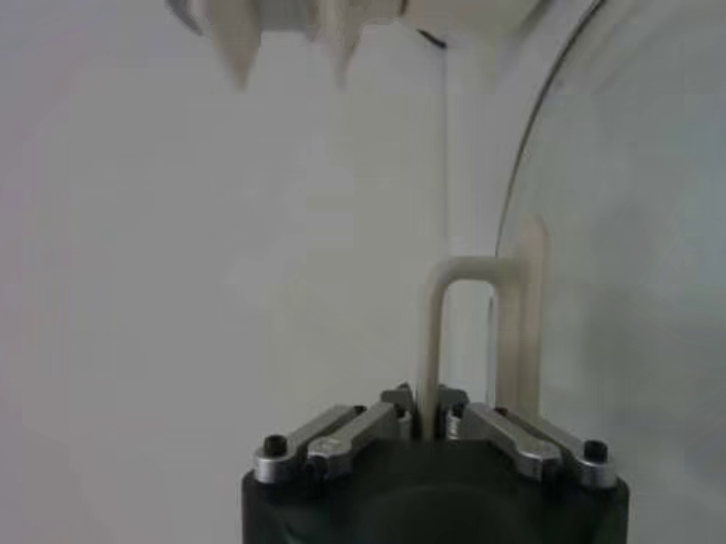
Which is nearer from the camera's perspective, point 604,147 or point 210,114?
point 604,147

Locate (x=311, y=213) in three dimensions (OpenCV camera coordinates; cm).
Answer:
(-6.0, -6.9, 58.1)

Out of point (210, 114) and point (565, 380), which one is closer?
point (565, 380)

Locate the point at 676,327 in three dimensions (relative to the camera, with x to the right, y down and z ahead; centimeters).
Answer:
(12.5, 2.2, 18.4)

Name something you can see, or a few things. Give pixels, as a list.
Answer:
- glass (698, 265)

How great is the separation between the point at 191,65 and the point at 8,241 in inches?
11.30

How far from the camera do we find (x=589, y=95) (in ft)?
0.81

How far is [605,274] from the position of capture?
0.774 ft

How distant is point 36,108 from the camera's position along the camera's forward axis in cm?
57.8

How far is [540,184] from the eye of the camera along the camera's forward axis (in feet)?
1.02

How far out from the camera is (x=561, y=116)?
280mm

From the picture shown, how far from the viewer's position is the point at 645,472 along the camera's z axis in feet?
0.67

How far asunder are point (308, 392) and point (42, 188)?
38.1cm

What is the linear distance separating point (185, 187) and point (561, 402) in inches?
18.56

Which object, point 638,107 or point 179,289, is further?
point 179,289

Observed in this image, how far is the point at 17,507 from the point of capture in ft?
1.90

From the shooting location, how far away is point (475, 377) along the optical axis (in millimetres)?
469

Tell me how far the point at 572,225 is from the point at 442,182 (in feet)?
1.06
